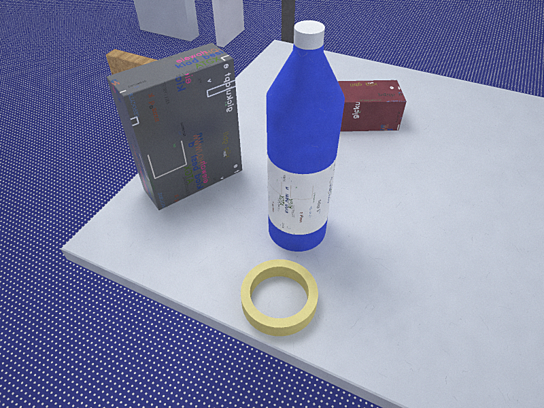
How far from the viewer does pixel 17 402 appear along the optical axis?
4.311ft

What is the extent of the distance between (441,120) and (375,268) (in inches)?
15.74

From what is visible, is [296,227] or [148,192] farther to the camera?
[148,192]

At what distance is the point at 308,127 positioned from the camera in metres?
0.436

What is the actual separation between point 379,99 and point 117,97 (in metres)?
0.456

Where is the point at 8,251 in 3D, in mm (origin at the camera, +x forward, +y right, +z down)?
(1719, -1108, 202)

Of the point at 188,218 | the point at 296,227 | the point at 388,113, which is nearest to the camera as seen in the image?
the point at 296,227

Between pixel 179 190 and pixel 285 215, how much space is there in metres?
0.202

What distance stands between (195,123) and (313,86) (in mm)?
233

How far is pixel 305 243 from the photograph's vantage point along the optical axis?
0.587 metres

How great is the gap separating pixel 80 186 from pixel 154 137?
5.283ft

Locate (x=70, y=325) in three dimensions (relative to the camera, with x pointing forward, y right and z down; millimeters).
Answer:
(1493, -736, 443)

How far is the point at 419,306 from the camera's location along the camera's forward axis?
53.8 centimetres

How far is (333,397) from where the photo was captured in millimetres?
1319

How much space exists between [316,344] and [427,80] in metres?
0.679

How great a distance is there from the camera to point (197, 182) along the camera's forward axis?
0.669 meters

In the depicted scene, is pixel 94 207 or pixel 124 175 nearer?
pixel 94 207

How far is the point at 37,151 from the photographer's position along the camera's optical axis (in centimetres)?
216.5

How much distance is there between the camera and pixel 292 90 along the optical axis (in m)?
0.423

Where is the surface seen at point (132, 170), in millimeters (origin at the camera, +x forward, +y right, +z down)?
(2059, -700, -169)

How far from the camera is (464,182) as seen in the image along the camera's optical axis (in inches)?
27.39

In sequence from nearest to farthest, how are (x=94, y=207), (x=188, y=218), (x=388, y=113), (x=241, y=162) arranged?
(x=188, y=218) → (x=241, y=162) → (x=388, y=113) → (x=94, y=207)
